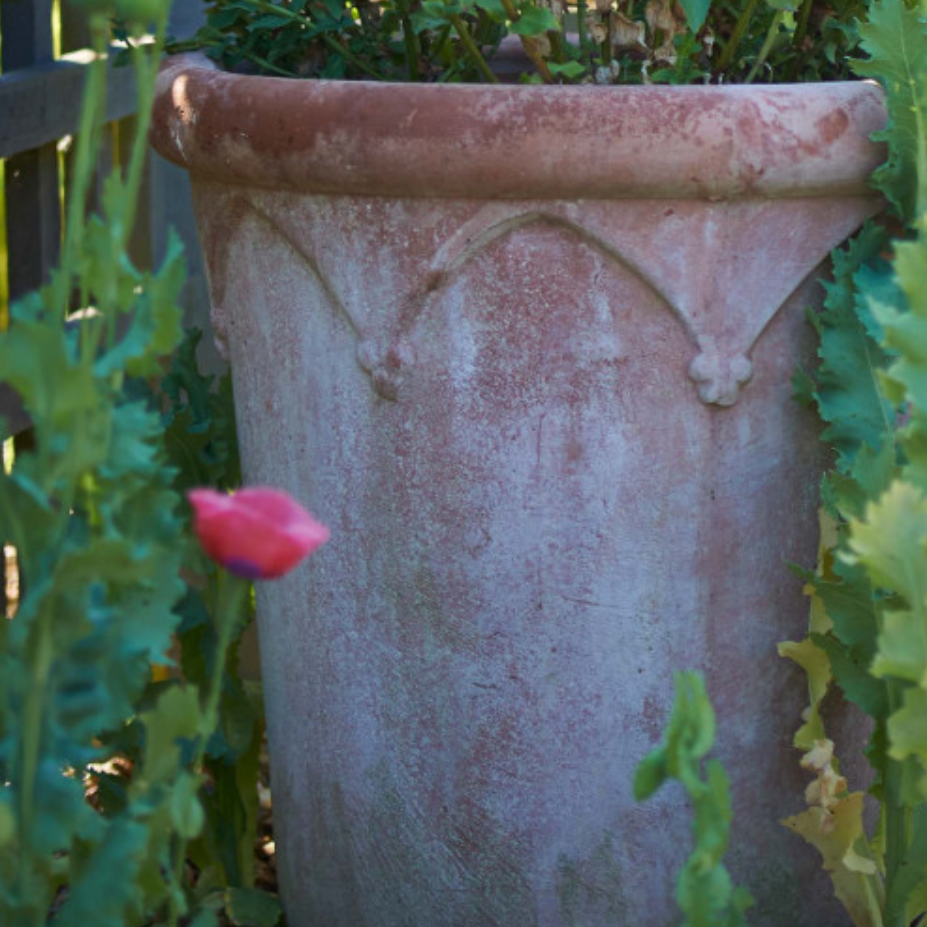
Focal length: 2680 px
Check the length of the pot decorative scroll located at 621,235. about 1.3 ft
What is the maximum extent of the pot lip located at 519,138? about 1.4 ft
From the camera, how far is the pot lip located at 519,138? about 5.3 ft
